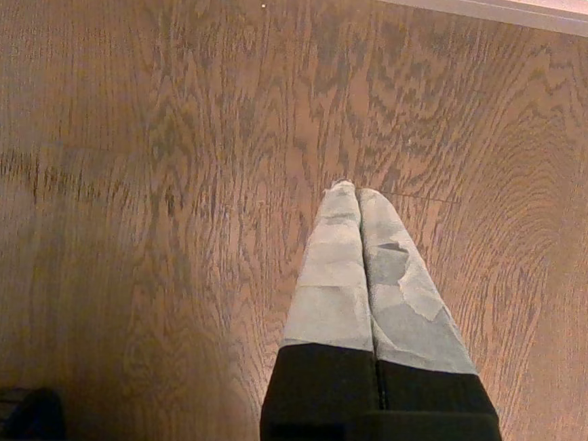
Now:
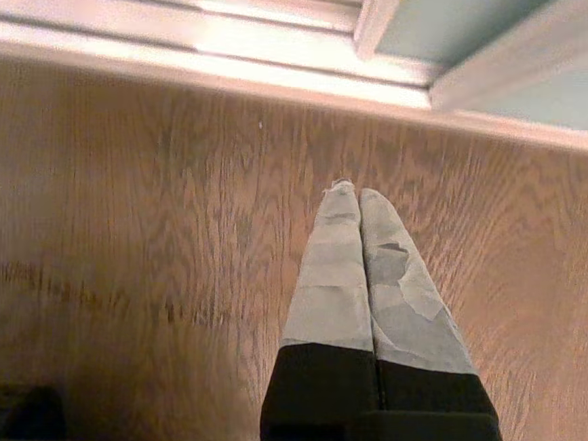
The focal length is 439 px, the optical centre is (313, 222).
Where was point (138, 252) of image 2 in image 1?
[137, 139]
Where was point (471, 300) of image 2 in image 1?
[481, 191]
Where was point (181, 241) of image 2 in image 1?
[182, 127]
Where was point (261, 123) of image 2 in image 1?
[264, 3]
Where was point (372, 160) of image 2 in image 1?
[378, 43]
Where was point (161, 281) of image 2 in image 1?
[162, 171]
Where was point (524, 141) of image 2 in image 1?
[534, 22]
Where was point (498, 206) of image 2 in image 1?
[508, 91]
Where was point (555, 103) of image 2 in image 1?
out of view
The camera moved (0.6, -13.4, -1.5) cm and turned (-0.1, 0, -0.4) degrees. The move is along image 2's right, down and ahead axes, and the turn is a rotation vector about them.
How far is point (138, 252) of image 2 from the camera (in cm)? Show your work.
Match in image 1: (137, 139)
Lens distortion: small
With the camera's turn undone = (137, 139) rotated by (0.1, 0, 0.4) degrees = (138, 137)
Shift in y = 137 − 252 = -115 px
Pixels from centre = 137 − 222 = -85 px
Depth = (focal length × move down − pixels from centre × move ahead) ÷ shift = (439 × (-13.4) − (-85) × (-1.5)) ÷ (-115) = (-5882.6 − 127.5) ÷ (-115) = -6010.1 ÷ (-115) = 52.3 cm
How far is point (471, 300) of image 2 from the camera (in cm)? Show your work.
Match in image 1: (481, 191)
Lens distortion: small
With the camera's turn undone = (481, 191) rotated by (0.1, 0, 0.4) degrees = (481, 191)
Shift in y = 191 − 300 = -109 px
Pixels from centre = 191 − 222 = -31 px
Depth = (focal length × move down − pixels from centre × move ahead) ÷ shift = (439 × (-13.4) − (-31) × (-1.5)) ÷ (-109) = (-5882.6 − 46.5) ÷ (-109) = -5929.1 ÷ (-109) = 54.4 cm
